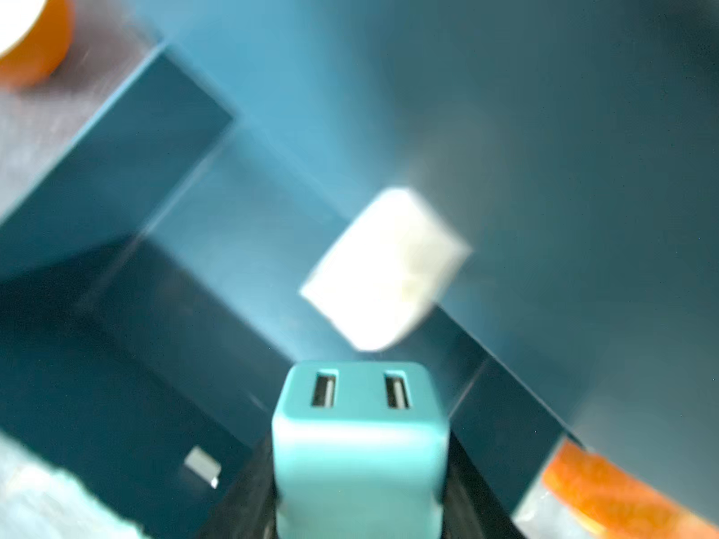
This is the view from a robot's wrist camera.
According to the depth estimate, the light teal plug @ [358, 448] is 6.7 centimeters from the camera.
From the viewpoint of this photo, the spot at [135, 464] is 10.3 centimeters away.
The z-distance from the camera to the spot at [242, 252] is 15.1 centimeters.
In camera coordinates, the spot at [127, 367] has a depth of 13.6 centimeters.
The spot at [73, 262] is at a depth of 12.7 centimeters.
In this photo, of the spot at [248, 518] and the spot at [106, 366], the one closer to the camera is the spot at [248, 518].
